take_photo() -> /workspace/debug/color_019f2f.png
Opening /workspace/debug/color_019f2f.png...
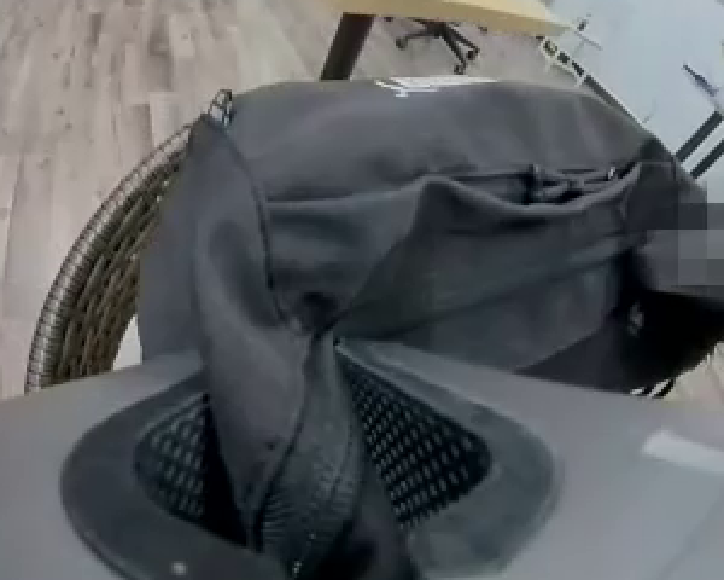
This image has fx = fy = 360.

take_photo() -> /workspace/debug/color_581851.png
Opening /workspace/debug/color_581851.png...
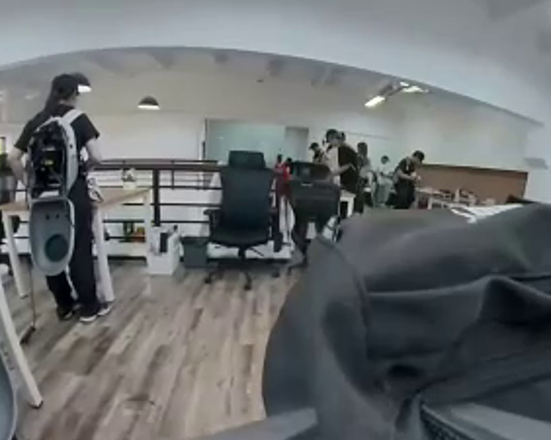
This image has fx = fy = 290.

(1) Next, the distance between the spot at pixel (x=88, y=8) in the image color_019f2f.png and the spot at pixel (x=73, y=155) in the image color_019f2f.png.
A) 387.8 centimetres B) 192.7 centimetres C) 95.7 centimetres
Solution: C
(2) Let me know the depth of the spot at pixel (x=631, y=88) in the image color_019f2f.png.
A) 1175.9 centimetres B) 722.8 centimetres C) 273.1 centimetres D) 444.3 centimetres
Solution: C
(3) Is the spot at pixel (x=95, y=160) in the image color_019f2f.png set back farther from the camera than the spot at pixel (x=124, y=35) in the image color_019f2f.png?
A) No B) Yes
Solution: A
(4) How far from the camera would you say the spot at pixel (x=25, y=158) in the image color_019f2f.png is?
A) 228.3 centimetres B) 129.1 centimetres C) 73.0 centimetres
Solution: C
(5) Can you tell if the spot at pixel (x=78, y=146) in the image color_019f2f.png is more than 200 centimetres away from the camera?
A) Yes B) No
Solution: B
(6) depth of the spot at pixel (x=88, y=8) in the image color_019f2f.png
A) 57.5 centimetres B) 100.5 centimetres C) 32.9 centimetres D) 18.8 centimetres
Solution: B
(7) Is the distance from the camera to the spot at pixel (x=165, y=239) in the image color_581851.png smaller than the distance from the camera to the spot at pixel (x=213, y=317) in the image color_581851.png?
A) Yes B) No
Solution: B
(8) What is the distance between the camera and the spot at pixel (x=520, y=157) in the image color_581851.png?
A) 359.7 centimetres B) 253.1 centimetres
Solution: A
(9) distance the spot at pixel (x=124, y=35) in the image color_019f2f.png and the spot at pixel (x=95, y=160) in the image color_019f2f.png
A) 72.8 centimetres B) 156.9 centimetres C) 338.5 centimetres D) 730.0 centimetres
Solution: A
